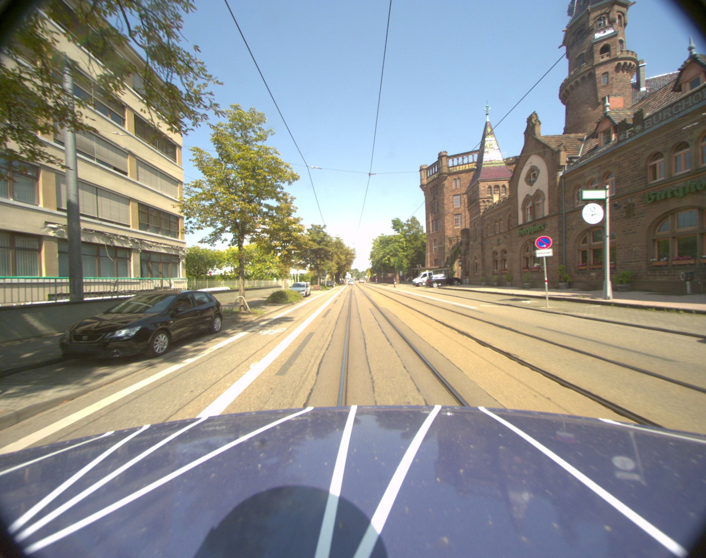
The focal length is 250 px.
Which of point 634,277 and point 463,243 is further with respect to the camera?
point 463,243

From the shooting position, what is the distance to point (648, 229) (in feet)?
40.7

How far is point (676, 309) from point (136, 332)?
16.3 meters

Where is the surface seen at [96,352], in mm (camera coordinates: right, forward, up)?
(-4923, 4741, -1349)

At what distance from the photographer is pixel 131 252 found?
20.6m

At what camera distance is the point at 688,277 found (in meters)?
10.5

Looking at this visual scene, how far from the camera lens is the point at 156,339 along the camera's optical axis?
5.49 metres

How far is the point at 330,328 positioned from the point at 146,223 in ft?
77.2

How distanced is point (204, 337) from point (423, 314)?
863cm

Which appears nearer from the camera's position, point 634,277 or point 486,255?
point 634,277

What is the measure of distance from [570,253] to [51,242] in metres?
33.1

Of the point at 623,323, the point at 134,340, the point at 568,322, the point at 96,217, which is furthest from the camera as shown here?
the point at 96,217

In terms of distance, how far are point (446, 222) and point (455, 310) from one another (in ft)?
117

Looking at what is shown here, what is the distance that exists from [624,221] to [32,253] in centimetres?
3370

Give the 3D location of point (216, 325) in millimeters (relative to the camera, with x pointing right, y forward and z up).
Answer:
(-4512, 8131, -1424)

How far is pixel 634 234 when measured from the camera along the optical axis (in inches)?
512

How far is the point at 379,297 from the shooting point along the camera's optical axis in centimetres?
2099

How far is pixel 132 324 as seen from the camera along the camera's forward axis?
17.8 ft

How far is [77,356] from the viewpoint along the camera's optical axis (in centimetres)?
462

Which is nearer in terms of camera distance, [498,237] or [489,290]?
[489,290]

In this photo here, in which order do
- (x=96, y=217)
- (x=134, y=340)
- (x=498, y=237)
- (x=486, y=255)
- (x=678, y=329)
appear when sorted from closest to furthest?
(x=134, y=340)
(x=678, y=329)
(x=96, y=217)
(x=498, y=237)
(x=486, y=255)

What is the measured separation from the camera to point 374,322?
9.61 m

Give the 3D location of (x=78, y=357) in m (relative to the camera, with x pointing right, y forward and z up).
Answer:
(-5.16, 4.62, -1.41)
